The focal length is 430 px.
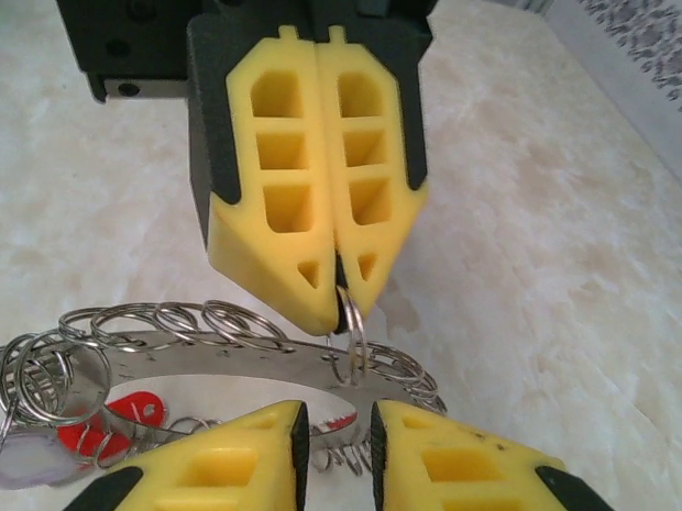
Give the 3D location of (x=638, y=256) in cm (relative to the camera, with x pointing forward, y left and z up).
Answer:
(40.2, -27.8, -0.1)

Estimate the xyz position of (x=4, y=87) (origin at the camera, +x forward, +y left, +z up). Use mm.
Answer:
(291, 228, 114)

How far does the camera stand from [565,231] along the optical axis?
390 millimetres

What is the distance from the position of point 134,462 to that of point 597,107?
0.664m

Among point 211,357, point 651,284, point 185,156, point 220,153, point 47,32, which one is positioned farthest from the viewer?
point 651,284

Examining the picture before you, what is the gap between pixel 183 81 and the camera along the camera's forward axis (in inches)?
4.92

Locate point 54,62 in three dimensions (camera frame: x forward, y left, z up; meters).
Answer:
(0.318, 0.213, 0.144)

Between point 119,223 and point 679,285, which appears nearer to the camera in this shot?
point 119,223

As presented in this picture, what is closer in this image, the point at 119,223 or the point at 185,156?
the point at 119,223

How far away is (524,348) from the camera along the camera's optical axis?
0.979ft

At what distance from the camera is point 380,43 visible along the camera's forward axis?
0.325 feet

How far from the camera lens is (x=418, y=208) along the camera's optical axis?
10.3 centimetres

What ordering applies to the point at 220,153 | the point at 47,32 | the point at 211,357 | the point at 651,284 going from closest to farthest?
the point at 220,153 < the point at 211,357 < the point at 47,32 < the point at 651,284

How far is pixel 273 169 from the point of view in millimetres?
98

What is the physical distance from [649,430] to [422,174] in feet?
0.989

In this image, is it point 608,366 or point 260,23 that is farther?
point 608,366

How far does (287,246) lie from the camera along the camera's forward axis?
91 mm

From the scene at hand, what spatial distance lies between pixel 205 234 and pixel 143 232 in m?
0.175

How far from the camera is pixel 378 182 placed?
0.328 ft

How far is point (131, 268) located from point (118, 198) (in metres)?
0.053

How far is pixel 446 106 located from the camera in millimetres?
451

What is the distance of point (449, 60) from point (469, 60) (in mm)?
34

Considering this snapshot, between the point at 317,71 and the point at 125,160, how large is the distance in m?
0.239
